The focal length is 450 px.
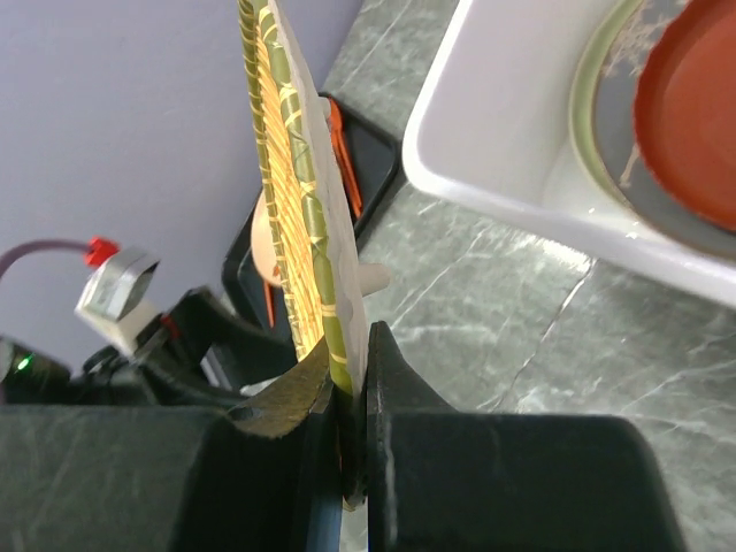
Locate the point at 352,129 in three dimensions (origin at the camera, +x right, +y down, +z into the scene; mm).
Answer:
(-33, -196, 612)

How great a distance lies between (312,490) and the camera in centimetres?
5.7

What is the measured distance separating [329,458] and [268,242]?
0.624 m

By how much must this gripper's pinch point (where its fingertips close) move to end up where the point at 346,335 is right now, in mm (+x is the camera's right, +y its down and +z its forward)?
(-1, -5, -51)

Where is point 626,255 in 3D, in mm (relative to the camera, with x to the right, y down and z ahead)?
(103, -7, 185)

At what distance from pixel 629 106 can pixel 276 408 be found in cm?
31.5

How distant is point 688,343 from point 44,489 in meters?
0.360

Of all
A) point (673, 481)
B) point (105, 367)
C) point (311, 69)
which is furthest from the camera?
point (311, 69)

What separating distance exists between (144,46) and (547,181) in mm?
531

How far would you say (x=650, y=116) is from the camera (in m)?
0.288

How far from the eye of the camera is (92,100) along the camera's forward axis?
22.44 inches

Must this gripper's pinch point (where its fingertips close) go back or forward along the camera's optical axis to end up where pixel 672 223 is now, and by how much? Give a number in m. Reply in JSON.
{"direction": "forward", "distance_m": 0.119}

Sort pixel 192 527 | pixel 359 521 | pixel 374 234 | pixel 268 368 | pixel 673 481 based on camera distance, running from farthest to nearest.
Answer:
pixel 374 234, pixel 268 368, pixel 673 481, pixel 359 521, pixel 192 527

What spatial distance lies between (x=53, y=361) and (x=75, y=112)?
15.57 inches

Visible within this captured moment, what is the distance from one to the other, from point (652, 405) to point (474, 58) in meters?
0.264

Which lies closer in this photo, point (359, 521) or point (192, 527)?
point (192, 527)

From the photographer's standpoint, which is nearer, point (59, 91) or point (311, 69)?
point (59, 91)

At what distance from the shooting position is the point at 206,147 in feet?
2.217

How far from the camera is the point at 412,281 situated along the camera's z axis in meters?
0.485

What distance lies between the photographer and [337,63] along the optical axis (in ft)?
2.219

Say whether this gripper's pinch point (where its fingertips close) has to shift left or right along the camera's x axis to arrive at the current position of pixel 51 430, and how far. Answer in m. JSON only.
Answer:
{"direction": "left", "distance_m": 0.019}

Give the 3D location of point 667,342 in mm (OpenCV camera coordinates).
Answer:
(203, 48, 312)

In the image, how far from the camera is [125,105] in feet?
1.942

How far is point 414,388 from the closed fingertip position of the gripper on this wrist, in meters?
0.063

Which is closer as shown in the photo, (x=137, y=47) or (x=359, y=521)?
(x=359, y=521)

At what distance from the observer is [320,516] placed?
0.068 m

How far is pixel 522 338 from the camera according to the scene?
1.266 feet
